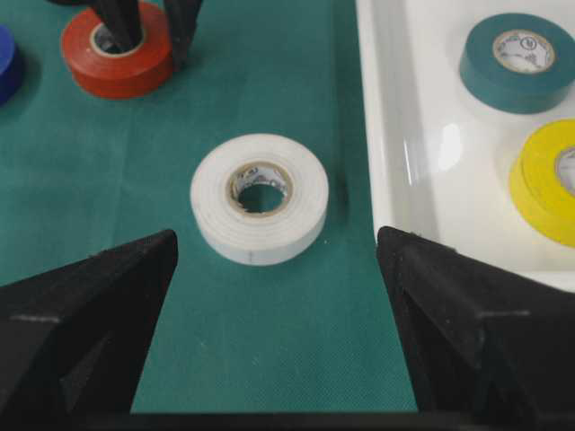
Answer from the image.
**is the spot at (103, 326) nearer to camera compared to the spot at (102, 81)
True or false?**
true

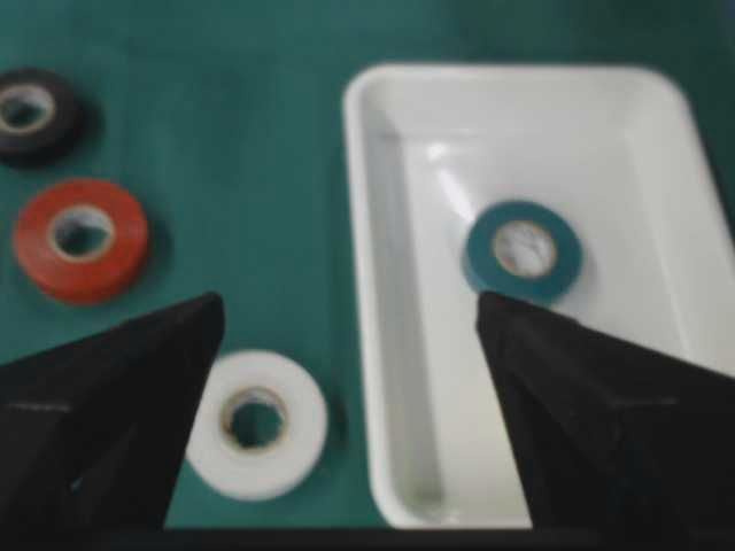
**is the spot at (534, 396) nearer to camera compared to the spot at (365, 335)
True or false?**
true

